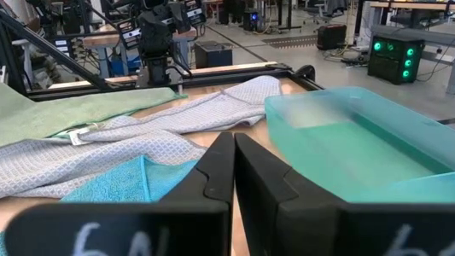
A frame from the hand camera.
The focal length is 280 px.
<question>What's the approach-axis offset to the teal towel at (142,179) from the fingertips?</question>
<answer>approx. 211 millimeters</answer>
<question>The teal towel at (142,179), left or right of the fingertips, and how much?</question>
<answer>left by 97 millimeters</answer>
